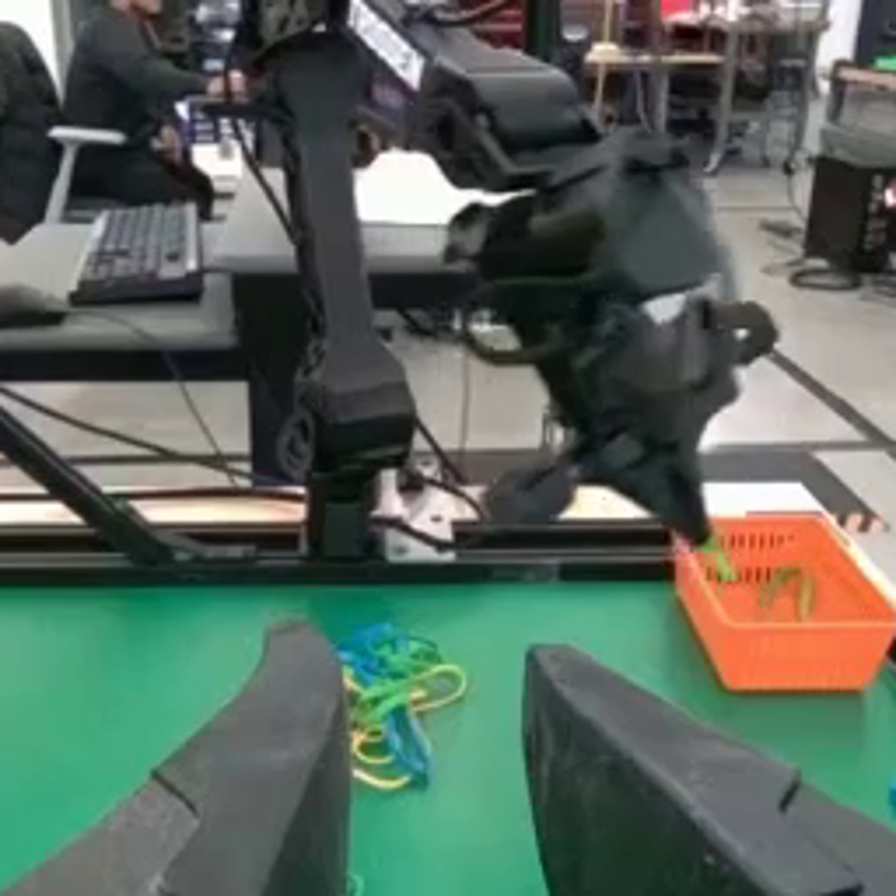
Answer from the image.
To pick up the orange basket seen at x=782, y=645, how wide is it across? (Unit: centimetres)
12.7
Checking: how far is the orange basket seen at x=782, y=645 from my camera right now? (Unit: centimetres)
69.0
